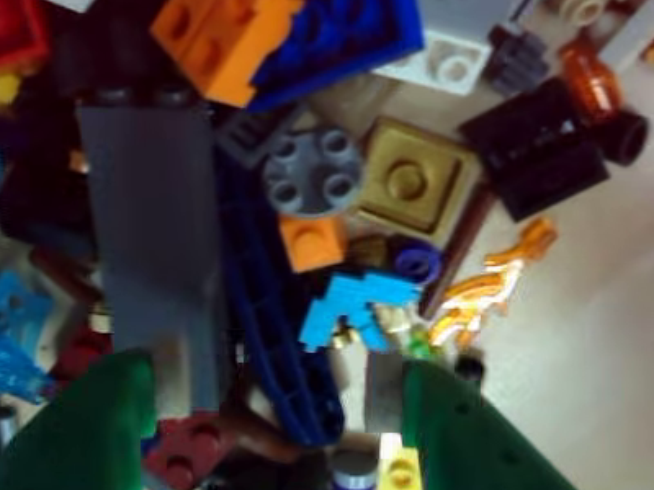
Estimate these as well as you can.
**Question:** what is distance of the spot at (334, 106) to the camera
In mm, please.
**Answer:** about 138 mm

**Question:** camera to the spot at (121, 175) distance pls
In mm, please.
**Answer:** about 115 mm

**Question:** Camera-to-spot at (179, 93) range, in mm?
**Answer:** about 110 mm

